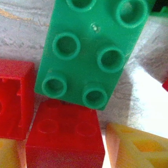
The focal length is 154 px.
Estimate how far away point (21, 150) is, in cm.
7.9
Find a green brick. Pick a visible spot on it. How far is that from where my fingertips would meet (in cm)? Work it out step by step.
Where the fingertips would meet: at (67, 131), depth ≈ 9.3 cm
Green brick: at (92, 46), depth ≈ 5.4 cm
Ahead = object depth - fingertip depth = 5.4 - 9.3 = -3.9 cm
Right of the fingertips ≈ 0.8 cm
Down from the fingertips ≈ -4.5 cm
Total distance = sqrt(ahead^2 + right^2 + down^2) = sqrt((-3.9)^2 + 0.8^2 + (-4.5)^2) = 6.0 cm
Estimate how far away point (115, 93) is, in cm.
8.4
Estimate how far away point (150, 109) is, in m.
0.087
